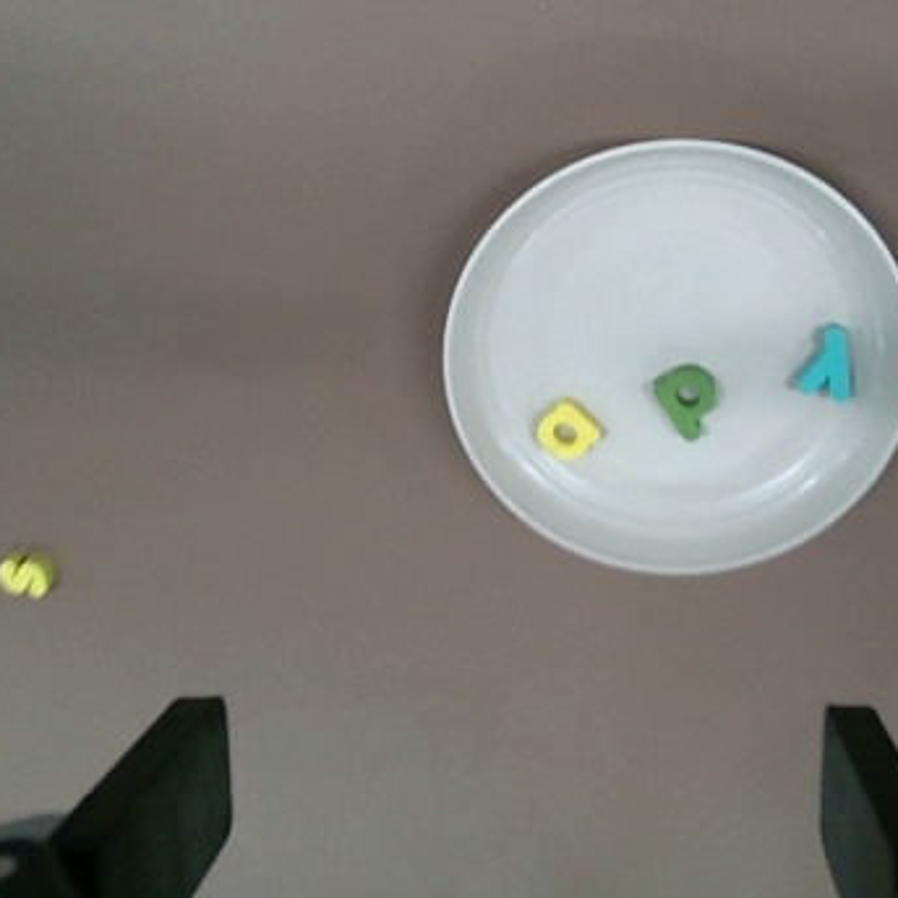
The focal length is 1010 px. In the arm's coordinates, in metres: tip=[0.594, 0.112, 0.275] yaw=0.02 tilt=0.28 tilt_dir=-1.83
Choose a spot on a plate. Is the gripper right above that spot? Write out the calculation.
Plate: pixel (661, 257)
Where the gripper would land: (620, 251)
Error right in the picture ≈ 0.017 m
Error up in the picture ≈ -0.002 m
Picture right, in the arm's axes = (cos(yaw), sin(yaw)) = (cos(0.02), sin(0.02)) = (1.000, 0.020)
Picture up, in the arm's axes = (-sin(yaw), cos(yaw)) = (-0.020, 1.000)
Move = error right × picture right + error up × picture up = 0.017 × (1.000, 0.020) + (-0.002) × (-0.020, 1.000) = (0.017, -0.002) m
Goal = tip + move = (0.594, 0.112) + (0.017, -0.002) = (0.611, 0.110) m
Distance to move = √(0.017² + (-0.002)²) = 0.017 m
Lined up (within 0.02 m)? 0.017 < 0.02, so yes
